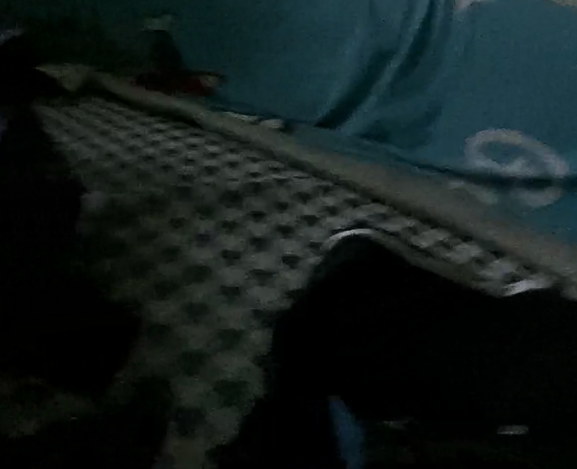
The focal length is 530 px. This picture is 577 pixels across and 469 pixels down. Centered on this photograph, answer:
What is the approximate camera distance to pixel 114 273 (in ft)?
0.866

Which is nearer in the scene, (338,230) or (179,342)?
(179,342)

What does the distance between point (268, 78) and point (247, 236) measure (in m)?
0.217

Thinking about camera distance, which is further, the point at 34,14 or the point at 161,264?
the point at 34,14

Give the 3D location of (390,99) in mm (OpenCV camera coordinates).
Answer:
(80, -105, 397)

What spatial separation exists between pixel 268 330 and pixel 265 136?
0.740 ft

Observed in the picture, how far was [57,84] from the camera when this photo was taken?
1.696 ft

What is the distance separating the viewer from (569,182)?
320 millimetres

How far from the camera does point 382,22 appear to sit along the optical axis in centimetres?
39.7

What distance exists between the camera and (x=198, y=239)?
30.1 centimetres

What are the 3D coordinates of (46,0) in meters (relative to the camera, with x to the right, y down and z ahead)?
(-0.303, -0.308, 0.580)

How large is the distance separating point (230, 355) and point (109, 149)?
253 mm

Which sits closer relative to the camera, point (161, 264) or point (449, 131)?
point (161, 264)

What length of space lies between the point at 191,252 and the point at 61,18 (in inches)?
19.33

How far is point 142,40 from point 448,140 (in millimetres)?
376

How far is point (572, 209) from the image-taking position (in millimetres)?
320

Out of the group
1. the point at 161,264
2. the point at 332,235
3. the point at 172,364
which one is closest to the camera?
the point at 172,364

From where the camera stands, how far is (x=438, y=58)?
0.374m

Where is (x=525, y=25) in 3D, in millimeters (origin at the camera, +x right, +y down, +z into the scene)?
(173, -152, 333)

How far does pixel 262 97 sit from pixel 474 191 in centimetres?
21.6

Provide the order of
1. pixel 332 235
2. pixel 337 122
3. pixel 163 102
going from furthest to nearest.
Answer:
pixel 163 102, pixel 337 122, pixel 332 235

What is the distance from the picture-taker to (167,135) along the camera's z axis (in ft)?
1.458

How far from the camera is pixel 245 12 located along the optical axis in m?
0.482
